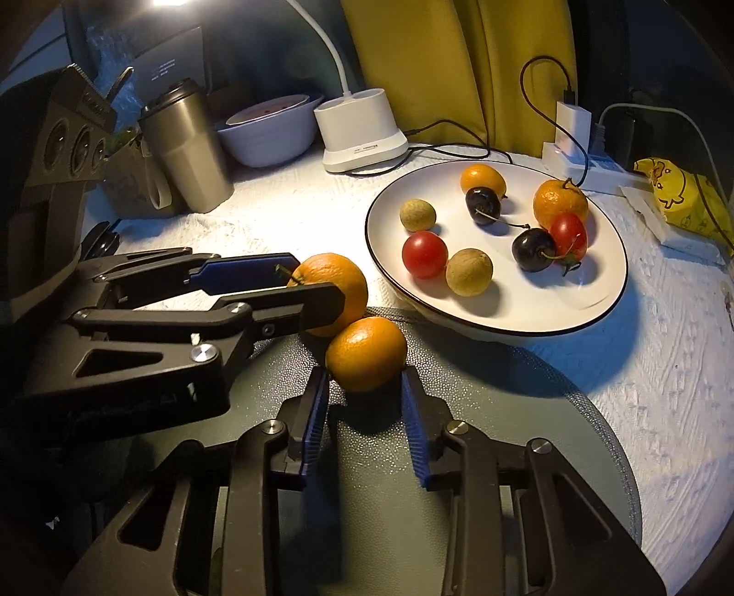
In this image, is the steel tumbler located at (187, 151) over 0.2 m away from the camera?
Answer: Yes.
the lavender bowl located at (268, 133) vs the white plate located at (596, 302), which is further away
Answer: The lavender bowl.
